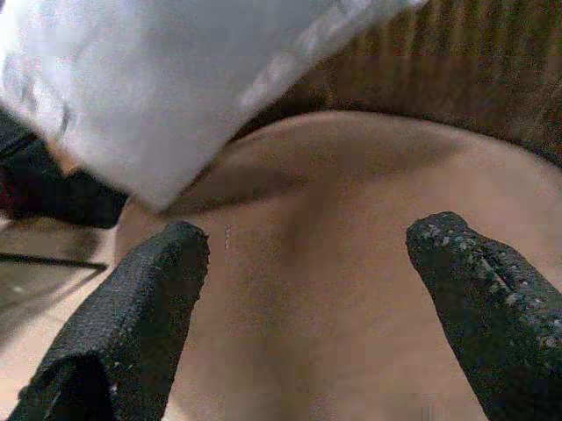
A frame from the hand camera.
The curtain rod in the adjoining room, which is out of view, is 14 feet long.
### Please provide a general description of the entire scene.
A smooth brown surface with a rounded edge, resembling a seat cushion, fills most of the view, with a ribbed brown surface behind it. A soft white item extends in from the upper left, and two dark, textured gripper fingers reach in from the lower corners. Some dark items and a thin dark bar are visible at the left above a pale floor.

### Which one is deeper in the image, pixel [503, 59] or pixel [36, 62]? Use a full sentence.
Checking pixel [36, 62] against pixel [503, 59], the farther from the camera turns out to be pixel [503, 59].

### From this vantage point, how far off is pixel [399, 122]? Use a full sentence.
Pixel [399, 122] lies at roughly 54.5cm from the camera.

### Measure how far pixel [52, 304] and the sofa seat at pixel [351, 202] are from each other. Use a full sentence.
The 3D distance between pixel [52, 304] and the sofa seat at pixel [351, 202] comes to 78.6cm.

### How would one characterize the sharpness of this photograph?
Somewhat blurry and soft

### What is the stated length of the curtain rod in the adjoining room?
14 feet

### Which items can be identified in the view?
Brown cushioned surface, white soft item, ribbed brown backing, gripper fingers, thin dark bar

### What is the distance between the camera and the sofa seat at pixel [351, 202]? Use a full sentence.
Measured from the camera, the sofa seat at pixel [351, 202] is 43.1cm away.

